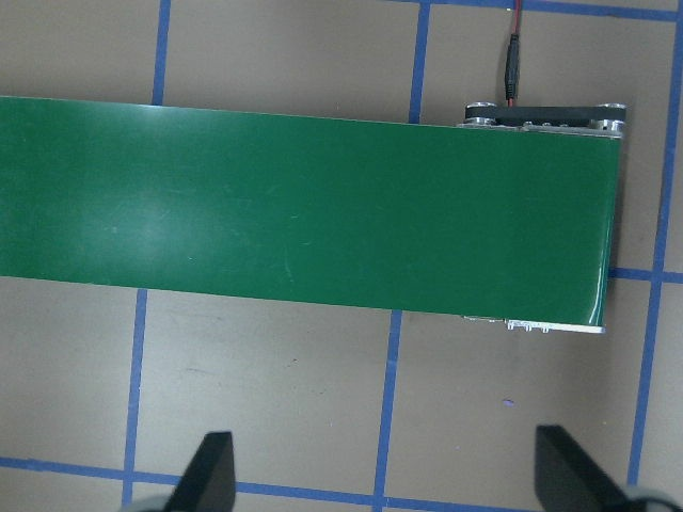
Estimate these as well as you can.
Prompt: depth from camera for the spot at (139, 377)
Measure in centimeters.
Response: 47.0 centimeters

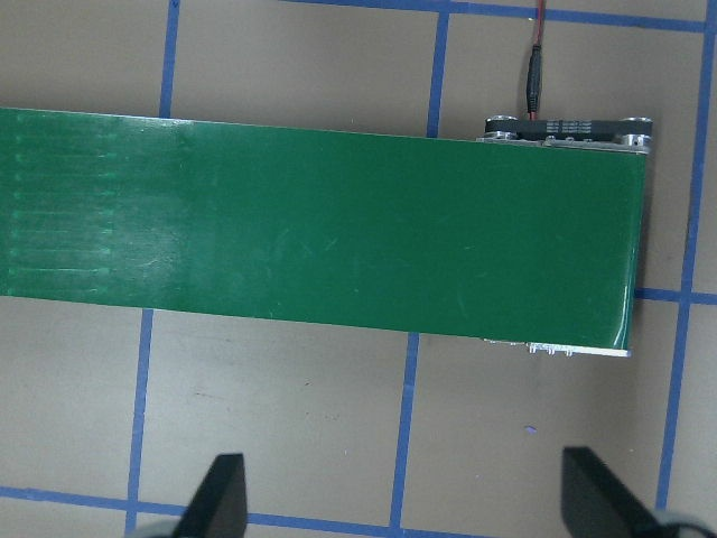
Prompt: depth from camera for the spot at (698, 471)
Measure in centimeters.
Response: 45.7 centimeters

